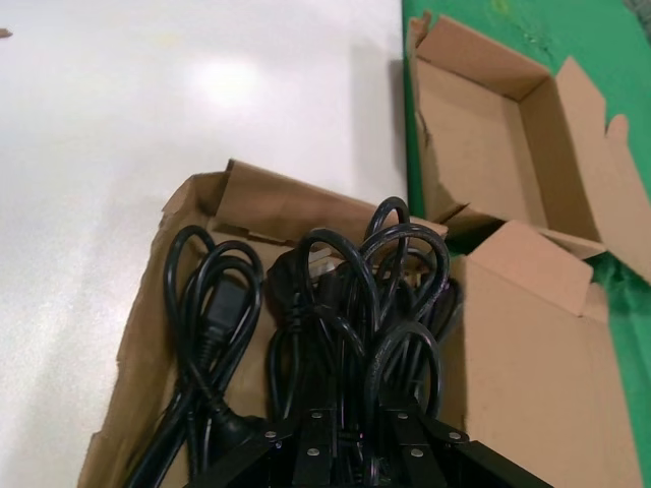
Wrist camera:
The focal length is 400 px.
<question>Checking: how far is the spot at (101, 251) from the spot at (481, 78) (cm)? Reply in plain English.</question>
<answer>The spot at (101, 251) and the spot at (481, 78) are 46.5 cm apart.</answer>
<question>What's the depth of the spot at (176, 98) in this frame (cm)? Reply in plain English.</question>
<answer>The camera's distance to the spot at (176, 98) comes out to 33.5 cm.</answer>
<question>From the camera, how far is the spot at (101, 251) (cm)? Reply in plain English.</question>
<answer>From the look of it, the spot at (101, 251) is 26.6 cm from the camera.</answer>
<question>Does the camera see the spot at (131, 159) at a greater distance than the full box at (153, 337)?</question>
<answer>Yes.</answer>
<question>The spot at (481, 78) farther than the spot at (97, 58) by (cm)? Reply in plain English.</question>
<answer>With the spot at (97, 58) set to zero depth, the spot at (481, 78) sits at 17.2 cm.</answer>
